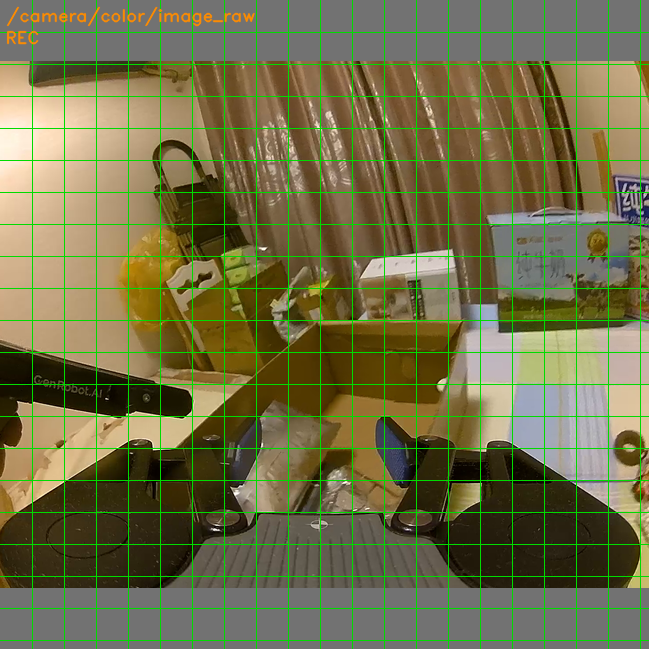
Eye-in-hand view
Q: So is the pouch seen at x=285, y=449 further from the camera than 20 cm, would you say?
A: yes
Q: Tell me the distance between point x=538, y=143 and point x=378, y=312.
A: Around 113.7 cm, point to point.
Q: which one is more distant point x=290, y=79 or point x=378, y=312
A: Point x=290, y=79 is deeper.
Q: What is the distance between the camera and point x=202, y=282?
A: Maybe 149.0 cm.
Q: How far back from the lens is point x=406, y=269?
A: It's roughly 59.7 cm from the lens.
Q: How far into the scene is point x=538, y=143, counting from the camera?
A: Somewhere near 98.7 cm.
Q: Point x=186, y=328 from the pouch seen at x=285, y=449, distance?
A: My estimate is 119.7 cm.
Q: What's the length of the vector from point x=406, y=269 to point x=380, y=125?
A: Best guess: 107.6 cm.
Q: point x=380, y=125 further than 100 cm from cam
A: yes
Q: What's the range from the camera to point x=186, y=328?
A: Around 135.0 cm.
